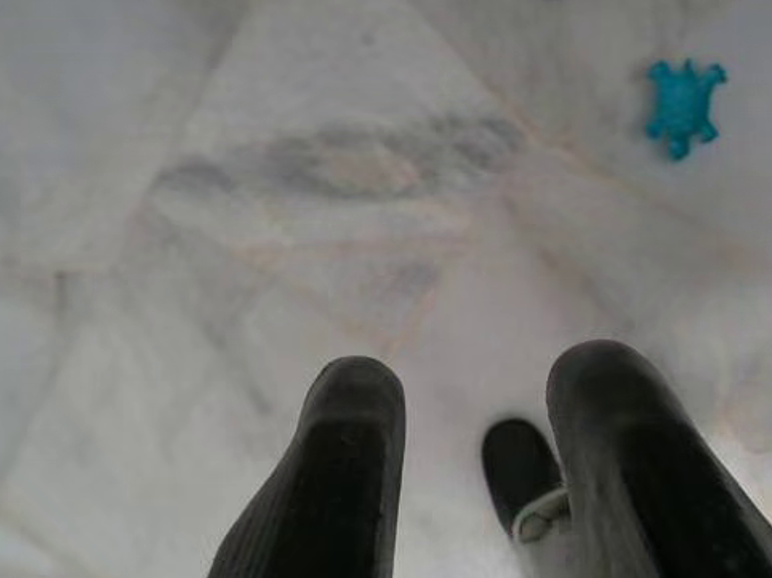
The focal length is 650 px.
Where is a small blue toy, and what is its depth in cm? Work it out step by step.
Position in the image: (681, 92)
Opposite edges: (684, 156), (687, 60)
Apparent size = sqrt((687 - 684)**2 + (156 - 60)**2) = 96 px
Physical size ~ 8.8 cm
Distance from the camera = focal length * physical size / apparent size = 650 * 8.8 / 96 = 59.6 cm
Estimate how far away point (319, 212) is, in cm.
65.3
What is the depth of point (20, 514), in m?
0.70
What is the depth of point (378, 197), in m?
0.65
